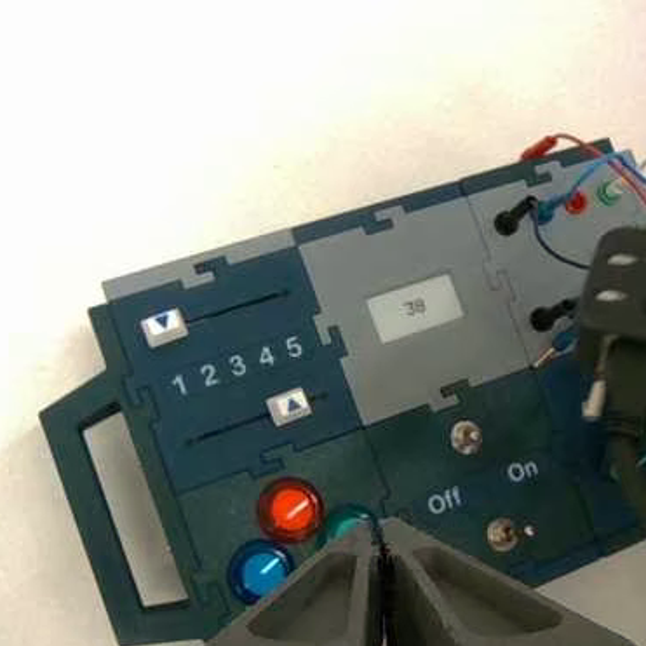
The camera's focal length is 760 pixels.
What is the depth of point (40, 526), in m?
0.428
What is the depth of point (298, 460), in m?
0.375
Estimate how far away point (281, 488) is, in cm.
36.7
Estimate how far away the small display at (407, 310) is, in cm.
41.5
